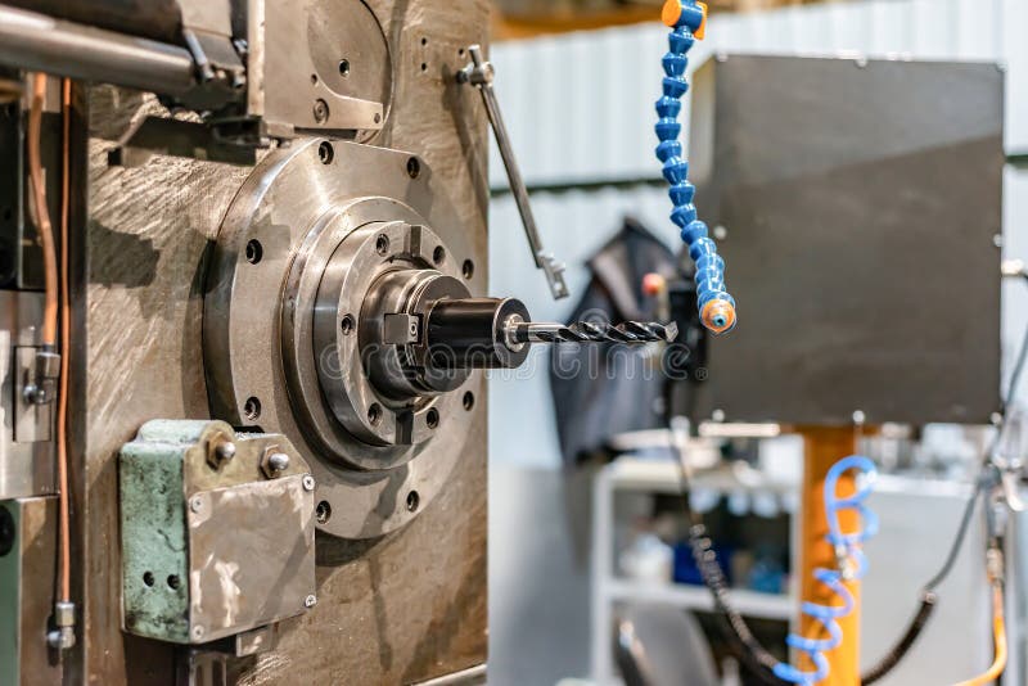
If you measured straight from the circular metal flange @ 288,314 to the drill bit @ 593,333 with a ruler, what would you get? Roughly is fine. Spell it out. nine inches
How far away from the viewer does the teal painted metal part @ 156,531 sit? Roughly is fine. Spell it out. forty-two inches
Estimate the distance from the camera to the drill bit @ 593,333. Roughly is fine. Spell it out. forty-six inches
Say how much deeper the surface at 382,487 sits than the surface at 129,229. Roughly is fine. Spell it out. seven inches
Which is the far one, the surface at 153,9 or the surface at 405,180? the surface at 405,180
